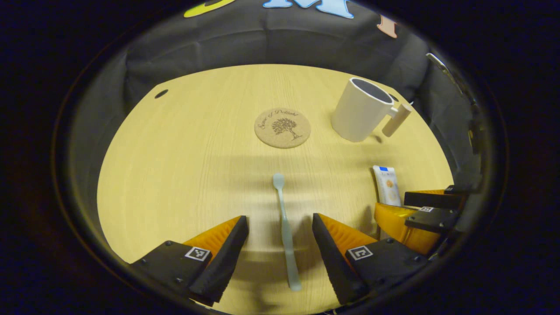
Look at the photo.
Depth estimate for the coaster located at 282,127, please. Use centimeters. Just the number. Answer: 23.2
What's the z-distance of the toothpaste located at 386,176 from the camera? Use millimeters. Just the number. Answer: 176
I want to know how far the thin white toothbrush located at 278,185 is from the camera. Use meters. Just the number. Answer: 0.180
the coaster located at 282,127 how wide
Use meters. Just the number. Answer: 0.097
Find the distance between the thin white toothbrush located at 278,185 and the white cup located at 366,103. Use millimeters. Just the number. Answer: 179
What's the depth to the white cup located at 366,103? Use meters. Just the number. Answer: 0.154
